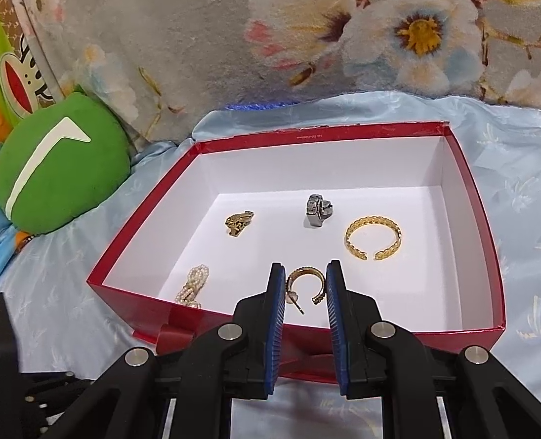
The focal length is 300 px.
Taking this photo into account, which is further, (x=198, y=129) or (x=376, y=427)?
(x=198, y=129)

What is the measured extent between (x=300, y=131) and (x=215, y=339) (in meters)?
0.305

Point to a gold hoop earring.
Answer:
(305, 283)

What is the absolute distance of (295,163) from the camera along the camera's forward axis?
14.89 inches

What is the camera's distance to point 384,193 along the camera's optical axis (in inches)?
13.96

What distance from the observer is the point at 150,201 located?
0.332 metres

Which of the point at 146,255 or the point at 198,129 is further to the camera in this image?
the point at 198,129

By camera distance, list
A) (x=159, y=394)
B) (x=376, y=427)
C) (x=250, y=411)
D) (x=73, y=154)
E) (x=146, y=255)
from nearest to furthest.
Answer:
(x=159, y=394) < (x=376, y=427) < (x=250, y=411) < (x=146, y=255) < (x=73, y=154)

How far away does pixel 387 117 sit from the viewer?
39.4cm

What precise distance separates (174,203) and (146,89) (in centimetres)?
30.8

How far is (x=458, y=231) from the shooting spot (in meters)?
0.250

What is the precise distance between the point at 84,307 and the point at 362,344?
39.8 cm

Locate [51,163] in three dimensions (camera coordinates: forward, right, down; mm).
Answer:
(513, -462, -105)

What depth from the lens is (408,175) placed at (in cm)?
34.0

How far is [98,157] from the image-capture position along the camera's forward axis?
0.559m

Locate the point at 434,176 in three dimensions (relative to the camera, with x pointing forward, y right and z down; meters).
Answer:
(0.328, 0.195, -0.050)

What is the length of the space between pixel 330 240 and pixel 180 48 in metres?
0.400

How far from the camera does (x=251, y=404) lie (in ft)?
0.704
